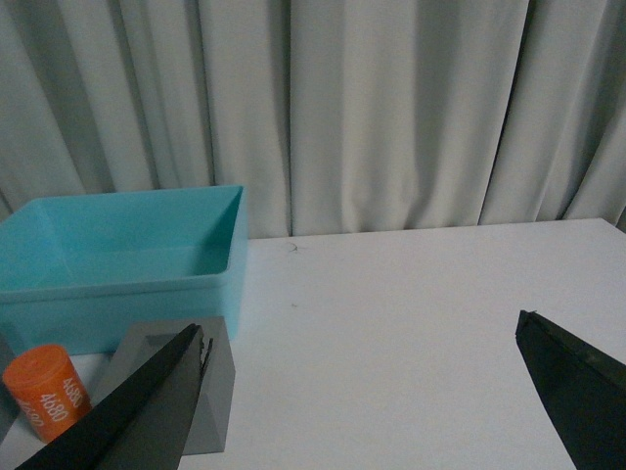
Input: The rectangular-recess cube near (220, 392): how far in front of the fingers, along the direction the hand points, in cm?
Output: It's 15.4 cm.
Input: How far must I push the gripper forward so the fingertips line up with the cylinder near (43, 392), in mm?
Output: Approximately 135 mm.
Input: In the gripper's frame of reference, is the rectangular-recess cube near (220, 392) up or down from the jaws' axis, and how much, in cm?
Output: The TCP, moving up or down in the tool frame to center on the rectangular-recess cube near (220, 392), needs to go 22.0 cm down.
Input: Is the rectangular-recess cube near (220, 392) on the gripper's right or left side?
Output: Left!
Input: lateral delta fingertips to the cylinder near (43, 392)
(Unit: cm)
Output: Roughly 23.1 cm to the left for the cylinder near (43, 392).
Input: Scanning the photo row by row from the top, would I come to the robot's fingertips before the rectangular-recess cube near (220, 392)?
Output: Yes.
